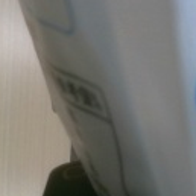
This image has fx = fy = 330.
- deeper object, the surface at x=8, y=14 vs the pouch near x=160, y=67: The surface at x=8, y=14.
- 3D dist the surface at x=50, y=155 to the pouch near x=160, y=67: 16.2 inches.
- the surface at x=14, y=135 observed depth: 12.8 inches.
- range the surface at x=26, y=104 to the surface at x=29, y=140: 1.7 inches.
